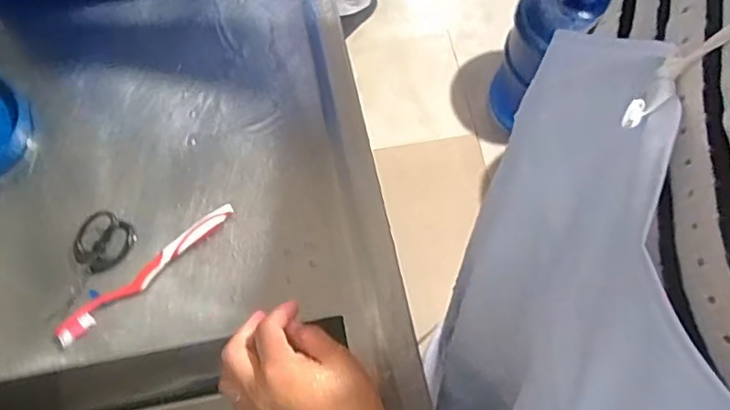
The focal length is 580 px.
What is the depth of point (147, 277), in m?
0.522
